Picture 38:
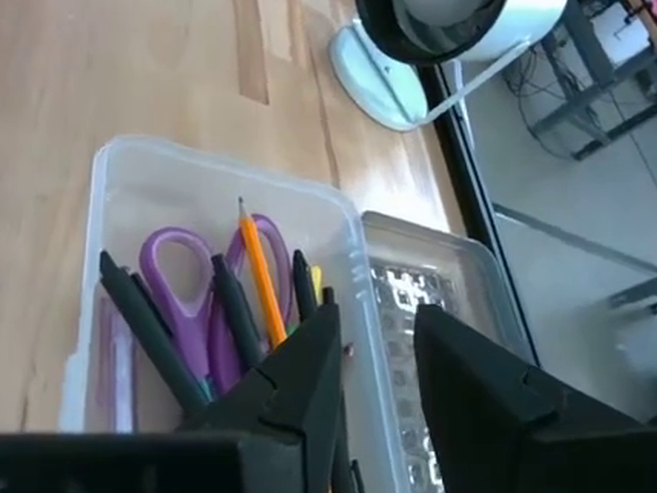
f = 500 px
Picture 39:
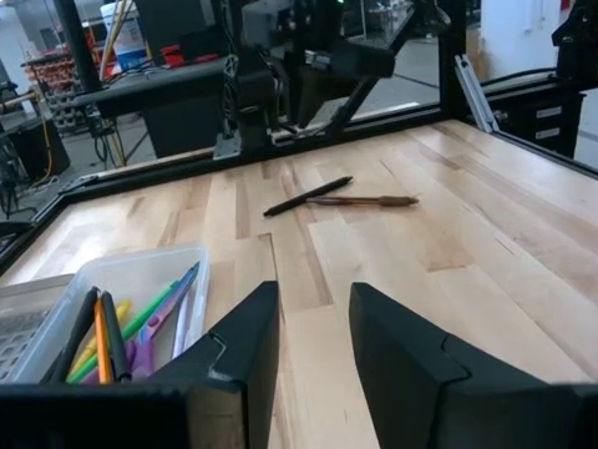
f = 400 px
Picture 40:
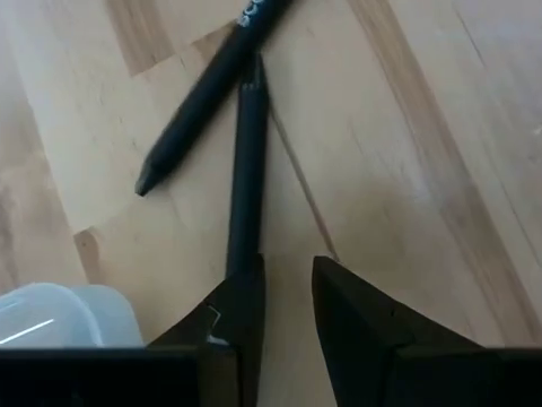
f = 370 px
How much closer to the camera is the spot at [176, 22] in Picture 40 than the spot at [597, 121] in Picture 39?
100.6 inches
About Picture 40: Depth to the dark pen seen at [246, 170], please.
4.5 inches
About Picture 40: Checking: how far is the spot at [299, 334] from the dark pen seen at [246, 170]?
2.1 inches
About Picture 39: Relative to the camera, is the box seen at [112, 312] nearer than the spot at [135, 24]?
yes
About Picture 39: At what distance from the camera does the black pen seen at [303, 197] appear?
21.7 inches
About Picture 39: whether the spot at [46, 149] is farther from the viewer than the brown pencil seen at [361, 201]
yes
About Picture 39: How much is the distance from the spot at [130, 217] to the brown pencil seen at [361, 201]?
13.9 inches
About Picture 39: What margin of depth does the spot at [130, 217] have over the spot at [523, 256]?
9.3 inches
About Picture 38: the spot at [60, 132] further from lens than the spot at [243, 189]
no
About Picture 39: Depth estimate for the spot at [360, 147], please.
27.5 inches
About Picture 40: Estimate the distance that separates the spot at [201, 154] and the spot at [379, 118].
2.3 inches
